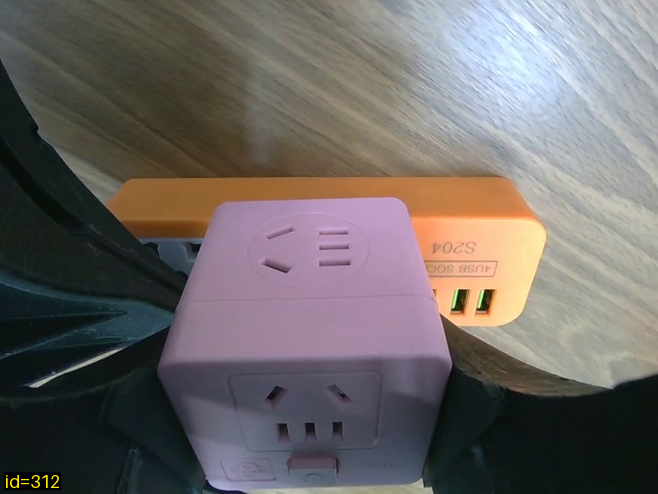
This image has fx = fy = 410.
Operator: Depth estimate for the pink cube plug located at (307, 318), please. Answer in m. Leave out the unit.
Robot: 0.086
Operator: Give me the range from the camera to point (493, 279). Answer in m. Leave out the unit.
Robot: 0.142
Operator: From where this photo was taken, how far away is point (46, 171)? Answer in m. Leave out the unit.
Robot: 0.086
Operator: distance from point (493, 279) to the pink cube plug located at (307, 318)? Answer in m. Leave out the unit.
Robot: 0.084
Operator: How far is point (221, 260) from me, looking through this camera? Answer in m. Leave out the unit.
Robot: 0.101
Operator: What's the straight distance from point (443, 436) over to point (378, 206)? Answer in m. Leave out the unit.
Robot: 0.062
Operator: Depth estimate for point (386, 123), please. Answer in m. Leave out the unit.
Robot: 0.144
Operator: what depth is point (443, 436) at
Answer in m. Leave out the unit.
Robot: 0.092
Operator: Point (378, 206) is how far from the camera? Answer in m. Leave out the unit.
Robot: 0.118
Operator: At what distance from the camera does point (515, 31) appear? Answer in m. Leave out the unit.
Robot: 0.125
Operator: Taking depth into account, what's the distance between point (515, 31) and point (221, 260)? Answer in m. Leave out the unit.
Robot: 0.113
